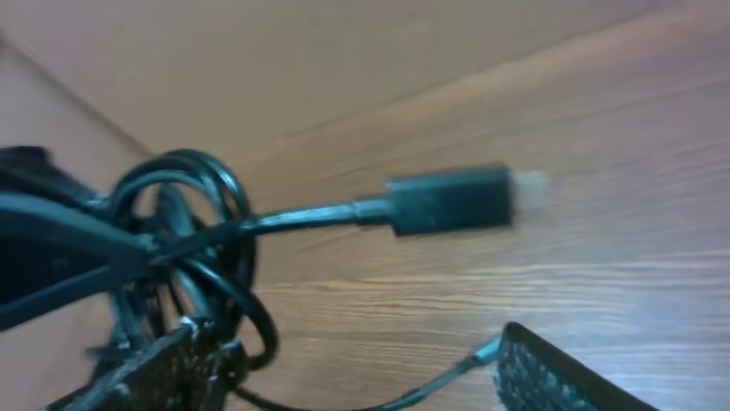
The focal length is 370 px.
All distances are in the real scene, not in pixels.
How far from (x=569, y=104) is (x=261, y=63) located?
0.533 meters

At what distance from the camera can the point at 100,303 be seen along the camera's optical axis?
871 millimetres

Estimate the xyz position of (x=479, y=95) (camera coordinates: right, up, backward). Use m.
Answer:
(0.190, 0.175, -0.596)

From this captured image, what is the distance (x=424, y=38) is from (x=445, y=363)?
491 mm

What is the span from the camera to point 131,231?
0.482 feet

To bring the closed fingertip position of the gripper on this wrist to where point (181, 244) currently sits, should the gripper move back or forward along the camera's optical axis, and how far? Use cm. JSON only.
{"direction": "forward", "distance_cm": 3.5}

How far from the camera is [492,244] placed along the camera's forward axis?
0.434 metres

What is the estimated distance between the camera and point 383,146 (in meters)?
0.648

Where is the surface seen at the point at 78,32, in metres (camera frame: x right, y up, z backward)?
(-0.561, 0.339, -0.725)

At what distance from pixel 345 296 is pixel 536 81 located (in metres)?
0.420

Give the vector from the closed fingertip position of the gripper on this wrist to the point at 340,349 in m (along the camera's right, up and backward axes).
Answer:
(-0.027, -0.147, -0.366)

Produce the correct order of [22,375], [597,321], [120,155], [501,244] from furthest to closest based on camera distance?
[120,155]
[22,375]
[501,244]
[597,321]

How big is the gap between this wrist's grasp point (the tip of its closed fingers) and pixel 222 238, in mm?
60

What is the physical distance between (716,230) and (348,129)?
0.563 m

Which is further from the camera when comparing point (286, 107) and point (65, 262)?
point (286, 107)

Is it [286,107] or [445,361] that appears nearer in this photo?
[445,361]

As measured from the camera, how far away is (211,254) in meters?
0.130

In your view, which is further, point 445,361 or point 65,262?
point 445,361

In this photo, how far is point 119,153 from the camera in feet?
3.240

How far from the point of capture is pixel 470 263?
1.433ft

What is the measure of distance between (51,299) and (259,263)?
50.6cm

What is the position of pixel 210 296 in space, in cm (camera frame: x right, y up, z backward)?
(-5.3, -3.2, -12.9)

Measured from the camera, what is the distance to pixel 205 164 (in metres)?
0.136

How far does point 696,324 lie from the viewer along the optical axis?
0.984 ft

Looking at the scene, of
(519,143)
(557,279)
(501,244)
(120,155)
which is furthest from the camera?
(120,155)

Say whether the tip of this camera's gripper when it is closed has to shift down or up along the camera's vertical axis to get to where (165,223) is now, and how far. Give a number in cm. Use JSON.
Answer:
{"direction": "up", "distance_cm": 2.7}

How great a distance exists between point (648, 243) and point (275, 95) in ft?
2.189
